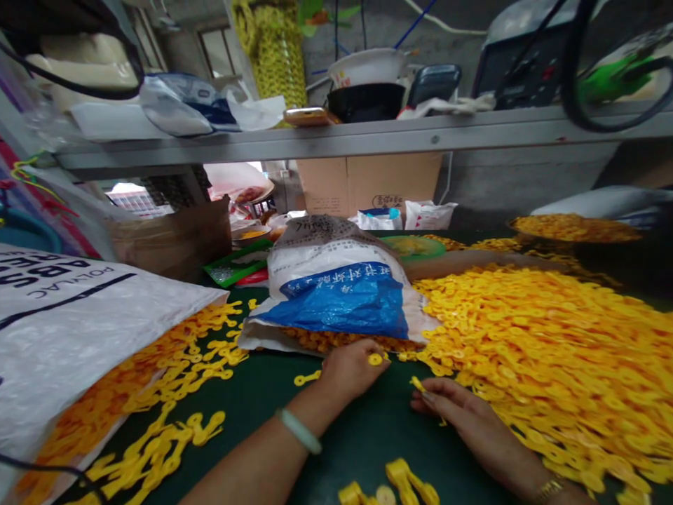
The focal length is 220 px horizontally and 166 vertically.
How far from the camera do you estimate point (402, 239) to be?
1016 mm

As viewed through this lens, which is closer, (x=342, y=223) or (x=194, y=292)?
(x=194, y=292)

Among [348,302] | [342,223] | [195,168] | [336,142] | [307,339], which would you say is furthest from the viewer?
[195,168]

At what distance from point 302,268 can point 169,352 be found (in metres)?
0.339

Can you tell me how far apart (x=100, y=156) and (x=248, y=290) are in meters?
0.517

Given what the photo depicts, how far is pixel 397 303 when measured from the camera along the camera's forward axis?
421mm

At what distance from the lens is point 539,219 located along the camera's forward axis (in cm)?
90.1

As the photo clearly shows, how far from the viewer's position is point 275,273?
0.540 metres

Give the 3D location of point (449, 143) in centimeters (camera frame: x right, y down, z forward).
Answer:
(14.6, -18.8, 29.1)

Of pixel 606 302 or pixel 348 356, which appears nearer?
pixel 348 356

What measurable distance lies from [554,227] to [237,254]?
1.114 metres

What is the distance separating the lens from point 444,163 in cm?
197.9

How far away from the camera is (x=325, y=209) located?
247.9cm

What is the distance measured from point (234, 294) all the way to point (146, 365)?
0.305m

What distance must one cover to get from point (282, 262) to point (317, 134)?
1.199ft

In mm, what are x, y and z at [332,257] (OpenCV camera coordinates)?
(-8, 13, 472)

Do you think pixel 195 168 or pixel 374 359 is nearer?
pixel 374 359

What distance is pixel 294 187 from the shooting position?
2324 mm

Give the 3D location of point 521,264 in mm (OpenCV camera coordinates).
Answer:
(497, 42, 613)

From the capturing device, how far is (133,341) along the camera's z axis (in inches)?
11.84

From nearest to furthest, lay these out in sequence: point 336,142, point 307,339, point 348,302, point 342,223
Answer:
point 336,142 → point 348,302 → point 307,339 → point 342,223

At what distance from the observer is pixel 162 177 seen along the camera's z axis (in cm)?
65.9

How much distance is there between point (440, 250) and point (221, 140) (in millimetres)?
715
